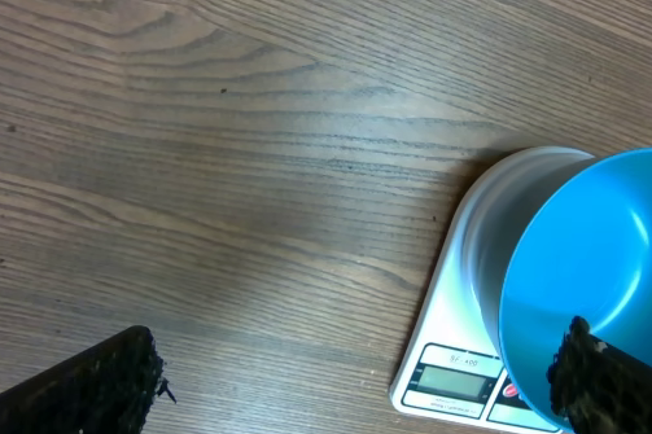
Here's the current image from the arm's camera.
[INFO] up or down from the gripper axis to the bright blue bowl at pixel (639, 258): down
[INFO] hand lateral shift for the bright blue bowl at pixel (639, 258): right: 19.3 cm
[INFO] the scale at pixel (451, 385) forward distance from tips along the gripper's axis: 14.9 cm
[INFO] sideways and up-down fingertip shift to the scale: right: 6.5 cm; down: 18.6 cm
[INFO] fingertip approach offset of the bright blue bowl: 17.6 cm
